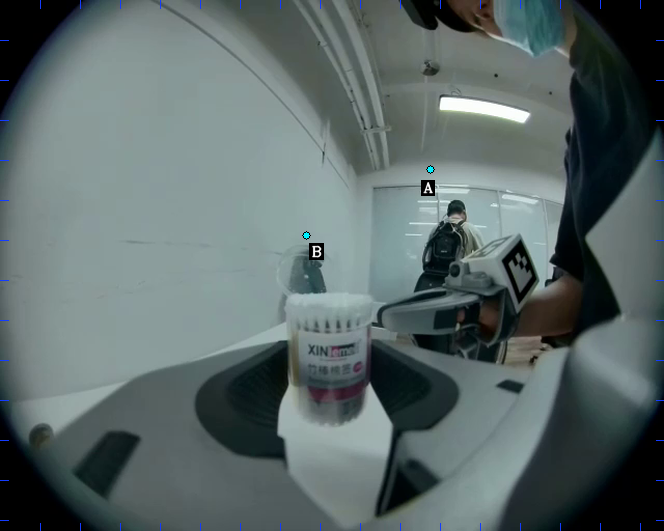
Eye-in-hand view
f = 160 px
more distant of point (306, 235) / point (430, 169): point (430, 169)
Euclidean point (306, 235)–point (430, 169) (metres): 2.59
